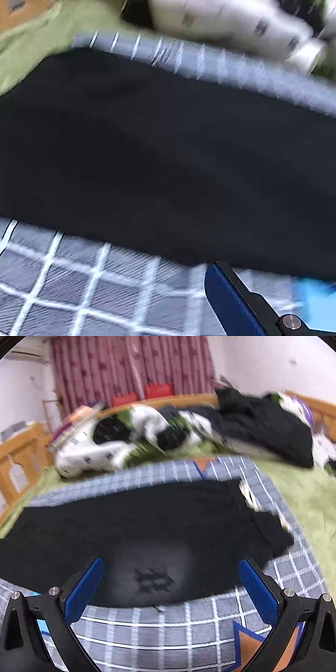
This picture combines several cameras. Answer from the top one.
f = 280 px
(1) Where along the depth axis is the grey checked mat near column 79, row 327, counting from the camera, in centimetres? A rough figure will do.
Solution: 17 centimetres.
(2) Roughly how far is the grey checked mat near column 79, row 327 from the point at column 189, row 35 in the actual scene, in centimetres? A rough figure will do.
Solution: 62 centimetres.
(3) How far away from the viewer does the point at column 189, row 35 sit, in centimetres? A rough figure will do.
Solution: 60 centimetres.
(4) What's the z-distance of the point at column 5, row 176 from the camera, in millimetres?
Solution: 232 millimetres.
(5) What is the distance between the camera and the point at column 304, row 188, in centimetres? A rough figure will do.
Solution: 30 centimetres.
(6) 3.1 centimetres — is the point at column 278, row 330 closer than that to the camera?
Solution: No.
